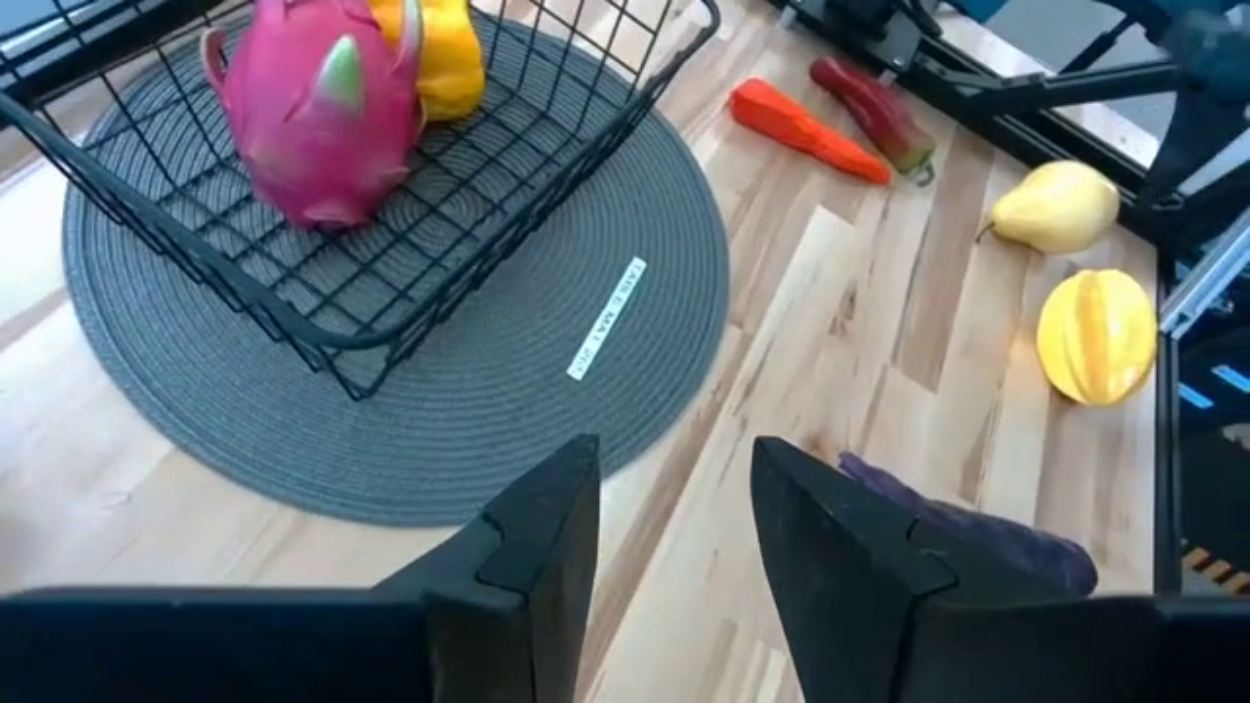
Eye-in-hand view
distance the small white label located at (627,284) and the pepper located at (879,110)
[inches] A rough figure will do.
11in
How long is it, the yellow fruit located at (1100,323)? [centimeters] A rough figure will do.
10cm
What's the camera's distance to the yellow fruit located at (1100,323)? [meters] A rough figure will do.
0.43m
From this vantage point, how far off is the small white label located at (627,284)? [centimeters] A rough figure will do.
39cm
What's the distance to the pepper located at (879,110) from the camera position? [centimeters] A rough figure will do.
51cm
